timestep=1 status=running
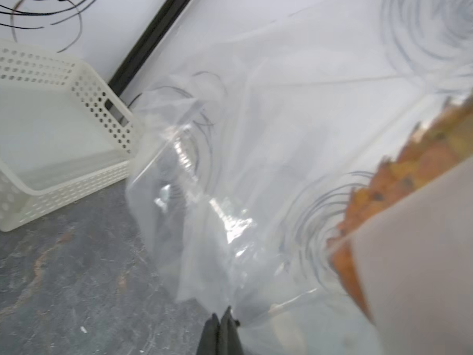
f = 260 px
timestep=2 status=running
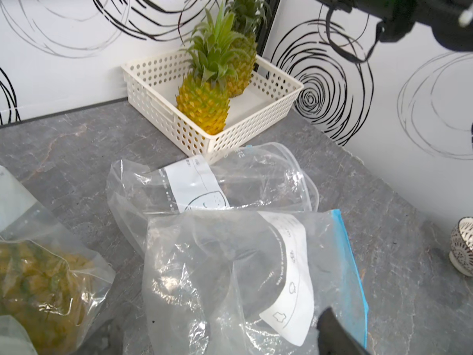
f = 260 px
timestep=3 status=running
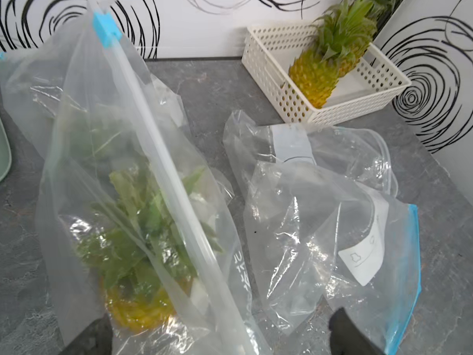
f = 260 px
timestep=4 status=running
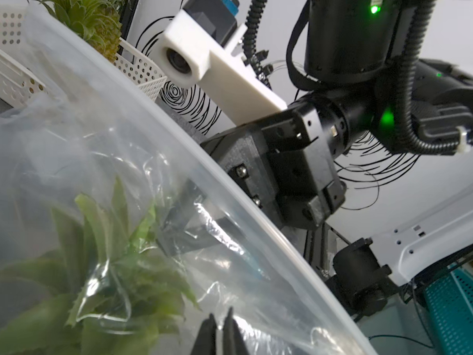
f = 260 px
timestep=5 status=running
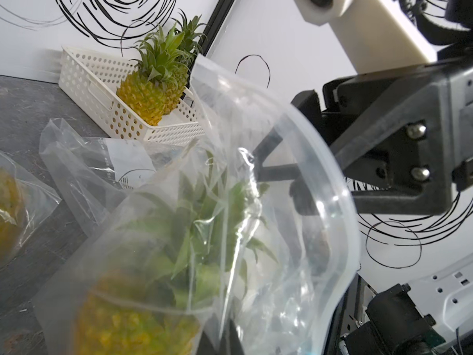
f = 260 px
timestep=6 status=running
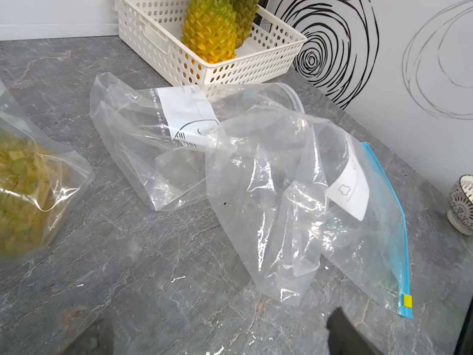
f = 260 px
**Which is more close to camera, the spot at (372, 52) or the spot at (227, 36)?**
spot at (227, 36)

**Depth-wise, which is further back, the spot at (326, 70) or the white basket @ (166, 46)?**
spot at (326, 70)

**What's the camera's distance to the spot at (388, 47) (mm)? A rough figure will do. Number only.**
591

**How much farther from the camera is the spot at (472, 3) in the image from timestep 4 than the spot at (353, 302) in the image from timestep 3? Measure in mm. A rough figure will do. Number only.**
120

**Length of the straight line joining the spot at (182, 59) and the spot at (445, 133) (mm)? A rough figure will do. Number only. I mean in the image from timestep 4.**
199

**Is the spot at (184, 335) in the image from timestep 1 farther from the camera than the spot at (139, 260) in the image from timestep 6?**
yes

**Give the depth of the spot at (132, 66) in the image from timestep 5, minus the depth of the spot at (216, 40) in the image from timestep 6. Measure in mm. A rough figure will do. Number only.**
263

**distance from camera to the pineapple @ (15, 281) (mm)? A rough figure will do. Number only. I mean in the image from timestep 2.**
206

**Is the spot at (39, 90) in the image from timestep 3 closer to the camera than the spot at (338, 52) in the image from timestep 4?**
no

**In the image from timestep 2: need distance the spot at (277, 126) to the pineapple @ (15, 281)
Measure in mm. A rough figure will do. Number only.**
562

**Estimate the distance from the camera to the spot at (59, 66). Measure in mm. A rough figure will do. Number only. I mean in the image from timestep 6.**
404

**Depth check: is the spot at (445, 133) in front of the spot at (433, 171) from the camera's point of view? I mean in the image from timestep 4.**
yes

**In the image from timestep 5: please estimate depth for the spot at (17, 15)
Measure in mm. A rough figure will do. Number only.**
450

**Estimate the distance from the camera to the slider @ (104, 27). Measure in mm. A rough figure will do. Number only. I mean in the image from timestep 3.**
127

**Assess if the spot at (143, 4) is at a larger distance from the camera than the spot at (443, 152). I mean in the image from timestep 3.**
no

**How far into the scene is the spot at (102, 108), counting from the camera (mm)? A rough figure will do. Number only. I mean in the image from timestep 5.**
494

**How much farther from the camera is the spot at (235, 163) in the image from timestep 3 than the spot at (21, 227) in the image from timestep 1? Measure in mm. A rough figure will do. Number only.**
111

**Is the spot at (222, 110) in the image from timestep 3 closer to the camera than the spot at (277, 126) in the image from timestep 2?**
yes

